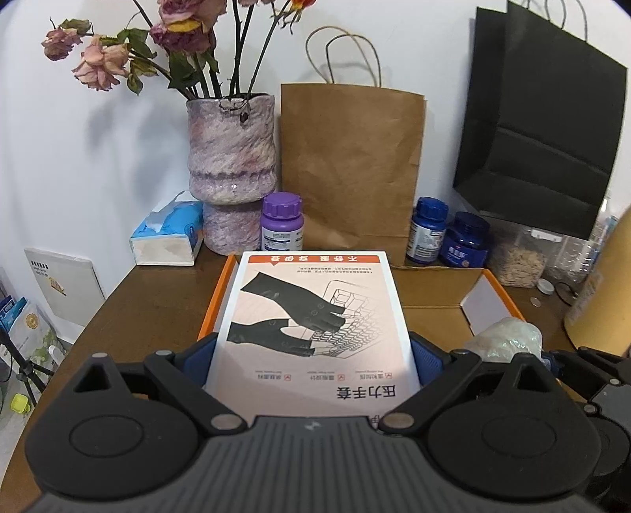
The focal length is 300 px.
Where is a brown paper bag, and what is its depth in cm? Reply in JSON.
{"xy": [351, 165], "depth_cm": 39.4}
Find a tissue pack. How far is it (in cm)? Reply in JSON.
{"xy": [170, 233], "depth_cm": 39.4}
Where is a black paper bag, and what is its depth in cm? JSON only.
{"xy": [544, 130], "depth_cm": 28.5}
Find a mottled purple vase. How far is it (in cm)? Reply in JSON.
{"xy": [232, 158], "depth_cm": 35.3}
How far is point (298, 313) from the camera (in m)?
0.143
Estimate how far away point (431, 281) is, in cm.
35.7
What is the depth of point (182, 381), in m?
0.075
